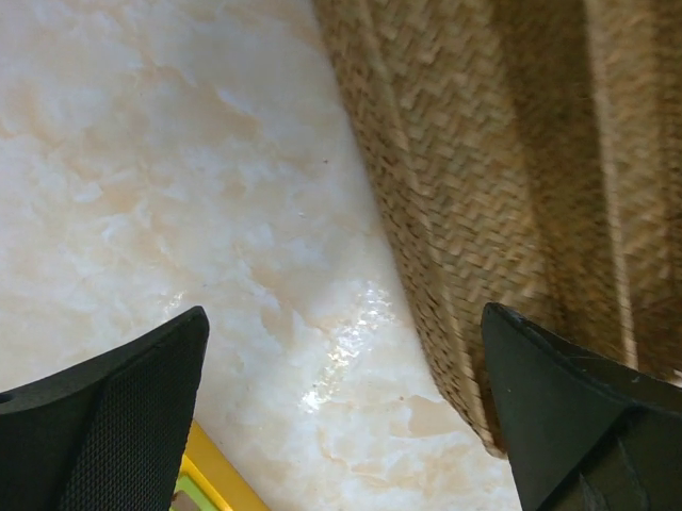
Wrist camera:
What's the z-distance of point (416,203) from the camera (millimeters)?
179mm
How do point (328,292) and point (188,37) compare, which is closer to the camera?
Point (188,37)
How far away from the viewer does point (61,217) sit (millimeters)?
206mm
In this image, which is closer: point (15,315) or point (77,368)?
Point (77,368)
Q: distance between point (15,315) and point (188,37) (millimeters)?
150mm
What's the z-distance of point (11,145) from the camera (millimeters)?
194mm
